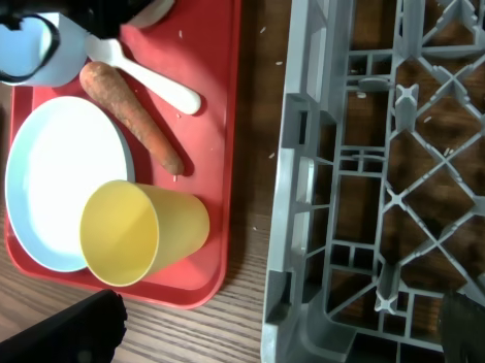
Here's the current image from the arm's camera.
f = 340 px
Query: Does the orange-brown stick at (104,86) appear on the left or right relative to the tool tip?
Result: My answer: left.
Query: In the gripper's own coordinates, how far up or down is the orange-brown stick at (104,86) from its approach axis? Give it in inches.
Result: Go 1.0 inches up.
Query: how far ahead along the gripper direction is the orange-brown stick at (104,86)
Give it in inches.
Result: Close to 9.9 inches.
